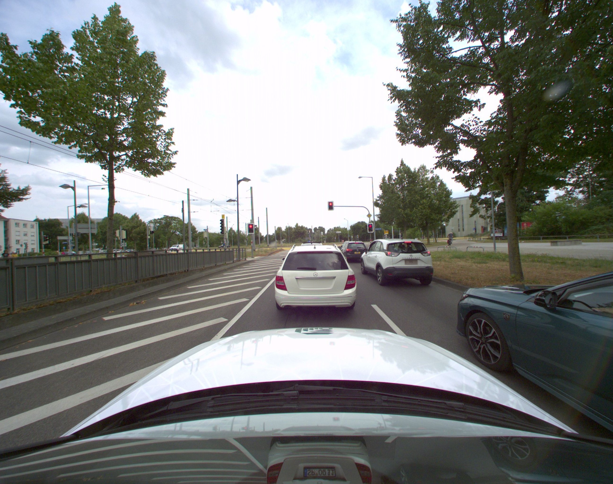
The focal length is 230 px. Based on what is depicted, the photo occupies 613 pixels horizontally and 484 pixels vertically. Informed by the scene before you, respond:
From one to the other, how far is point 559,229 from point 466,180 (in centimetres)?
4573

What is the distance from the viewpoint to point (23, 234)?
75110 mm

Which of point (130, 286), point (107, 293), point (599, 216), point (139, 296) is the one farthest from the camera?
point (599, 216)

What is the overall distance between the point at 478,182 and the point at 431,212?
1194 inches

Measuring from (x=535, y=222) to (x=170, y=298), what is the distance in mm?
54611

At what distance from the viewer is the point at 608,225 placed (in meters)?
31.4

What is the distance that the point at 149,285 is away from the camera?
7.18 metres

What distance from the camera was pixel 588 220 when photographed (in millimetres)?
34704

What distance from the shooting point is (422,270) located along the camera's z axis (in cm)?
724

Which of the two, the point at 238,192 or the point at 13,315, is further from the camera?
the point at 238,192

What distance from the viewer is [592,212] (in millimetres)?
34981

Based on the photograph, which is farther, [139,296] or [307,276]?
[139,296]

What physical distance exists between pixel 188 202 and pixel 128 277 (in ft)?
86.6

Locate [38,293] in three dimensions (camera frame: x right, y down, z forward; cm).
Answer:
(-526, 101, 442)

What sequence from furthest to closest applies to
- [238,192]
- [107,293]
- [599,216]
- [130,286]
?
[599,216], [238,192], [130,286], [107,293]

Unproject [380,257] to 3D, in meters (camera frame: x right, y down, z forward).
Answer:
(2.37, 0.55, 7.81)

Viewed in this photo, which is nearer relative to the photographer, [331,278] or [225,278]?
[331,278]

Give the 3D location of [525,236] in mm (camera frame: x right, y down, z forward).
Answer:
(37856, -725, 40443)

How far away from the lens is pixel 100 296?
5569mm

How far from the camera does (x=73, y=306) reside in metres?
4.90

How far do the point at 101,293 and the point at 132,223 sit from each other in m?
79.5

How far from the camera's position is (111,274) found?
607 cm

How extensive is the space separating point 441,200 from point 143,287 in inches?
1549
